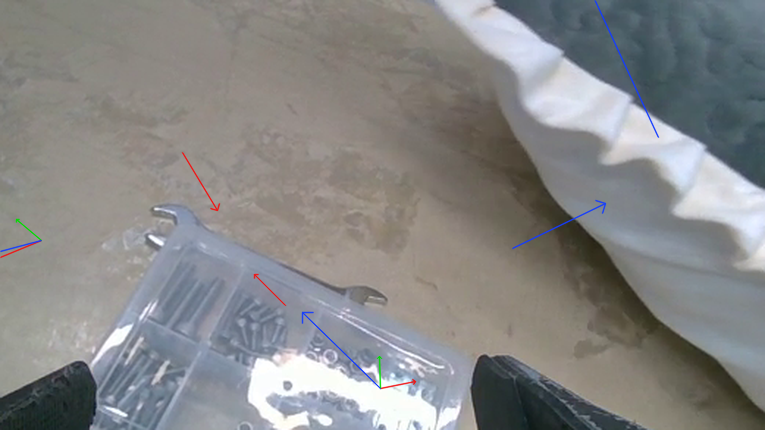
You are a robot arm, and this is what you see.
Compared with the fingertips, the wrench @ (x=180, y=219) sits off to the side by 8.9 cm left.
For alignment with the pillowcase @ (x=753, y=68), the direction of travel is right.
